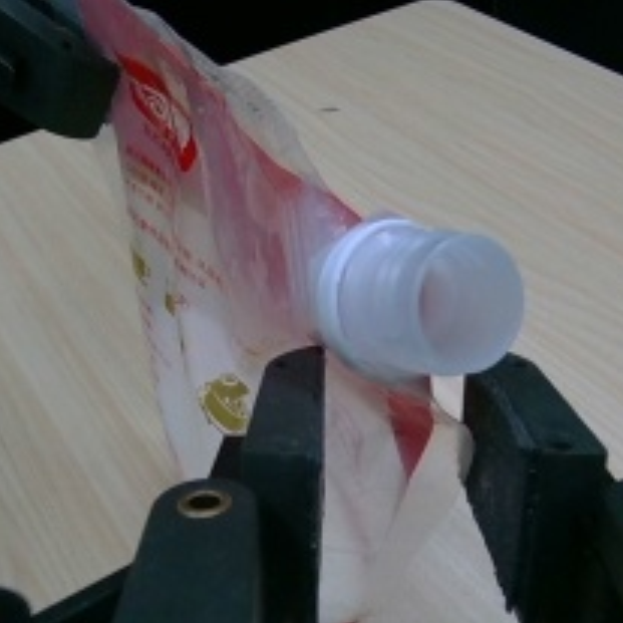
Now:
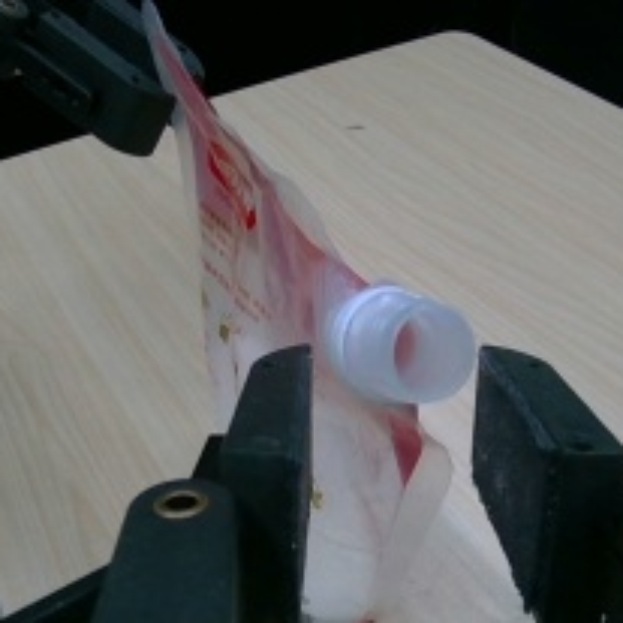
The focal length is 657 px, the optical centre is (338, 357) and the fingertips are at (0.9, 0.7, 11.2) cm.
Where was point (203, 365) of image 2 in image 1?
[149, 370]
